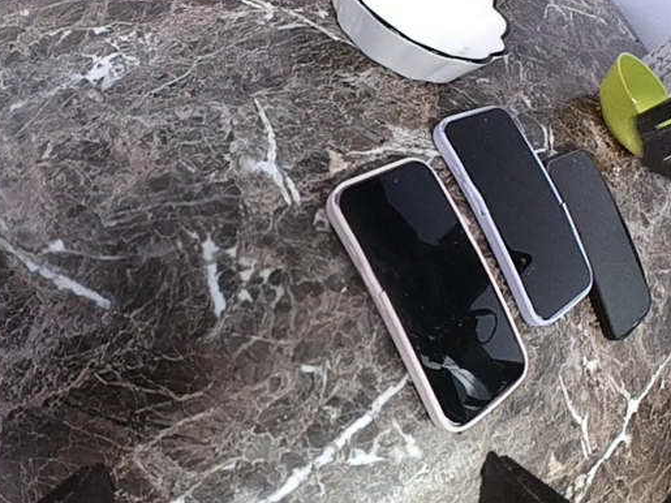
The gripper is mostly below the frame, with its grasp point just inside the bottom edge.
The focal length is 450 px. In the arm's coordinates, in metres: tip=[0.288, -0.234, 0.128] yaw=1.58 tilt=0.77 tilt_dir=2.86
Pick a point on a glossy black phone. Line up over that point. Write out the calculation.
Glossy black phone: at (620, 296)
Spot straight below the gripper: (231, 442)
Offset right in the image ≈ 0.290 m
Offset up in the image ≈ 0.074 m
Image right, in the arm's axes = (cos(yaw), sin(yaw)) = (cos(1.58), sin(1.58)) = (-0.009, 1.000)
Image up, in the arm's axes = (-sin(yaw), cos(yaw)) = (-1.000, -0.009)
Move = offset right · image right + offset up · image up = 0.290 · (-0.009, 1.000) + 0.074 · (-1.000, -0.009) = (-0.077, 0.289) m
Target = tip + move = (0.288, -0.234) + (-0.077, 0.289) = (0.211, 0.055) m
Distance to move = √((-0.077)² + 0.289²) = 0.299 m
Lined up before moving (within 0.02 m)? 0.299 ≥ 0.02, so no
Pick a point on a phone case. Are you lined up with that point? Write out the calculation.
Phone case: at (392, 322)
Spot straight below the gripper: (231, 442)
Offset right in the image ≈ 0.080 m
Offset up in the image ≈ 0.058 m
Image right, in the arm's axes = (cos(yaw), sin(yaw)) = (cos(1.58), sin(1.58)) = (-0.009, 1.000)
Image up, in the arm's axes = (-sin(yaw), cos(yaw)) = (-1.000, -0.009)
Move = offset right · image right + offset up · image up = 0.080 · (-0.009, 1.000) + 0.058 · (-1.000, -0.009) = (-0.059, 0.079) m
Target = tip + move = (0.288, -0.234) + (-0.059, 0.079) = (0.229, -0.155) m
Distance to move = √((-0.059)² + 0.079²) = 0.099 m
Lined up (within 0.02 m)? 0.099 ≥ 0.02, so no
